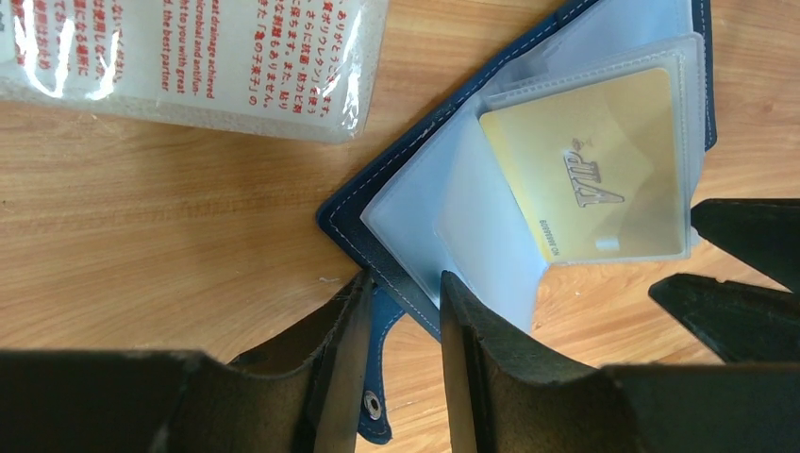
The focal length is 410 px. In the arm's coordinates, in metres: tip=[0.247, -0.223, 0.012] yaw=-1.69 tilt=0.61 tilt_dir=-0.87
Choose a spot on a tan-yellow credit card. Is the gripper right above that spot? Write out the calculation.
Tan-yellow credit card: at (581, 142)
Where the gripper would land: (403, 277)
Error right in the image ≈ 0.052 m
Error up in the image ≈ 0.051 m
Image right, in the arm's axes = (cos(yaw), sin(yaw)) = (cos(-1.69), sin(-1.69)) = (-0.119, -0.993)
Image up, in the arm's axes = (-sin(yaw), cos(yaw)) = (0.993, -0.119)
Move = error right * image right + error up * image up = 0.052 * (-0.119, -0.993) + 0.051 * (0.993, -0.119) = (0.044, -0.058) m
Goal = tip + move = (0.247, -0.223) + (0.044, -0.058) = (0.291, -0.281) m
Length of the move = sqrt(0.044^2 + (-0.058)^2) = 0.073 m
Lined up (within 0.02 m)? 0.073 >= 0.02, so no
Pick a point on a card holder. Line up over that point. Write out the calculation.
Card holder: at (381, 219)
Where the gripper would land: (403, 277)
Error right in the image ≈ -0.010 m
Error up in the image ≈ 0.028 m
Image right, in the arm's axes = (cos(yaw), sin(yaw)) = (cos(-1.69), sin(-1.69)) = (-0.119, -0.993)
Image up, in the arm's axes = (-sin(yaw), cos(yaw)) = (0.993, -0.119)
Move = error right * image right + error up * image up = -0.010 * (-0.119, -0.993) + 0.028 * (0.993, -0.119) = (0.029, 0.007) m
Goal = tip + move = (0.247, -0.223) + (0.029, 0.007) = (0.276, -0.216) m
Length of the move = sqrt(0.029^2 + 0.007^2) = 0.030 m
Already lined up (within 0.02 m)? 0.030 >= 0.02, so no
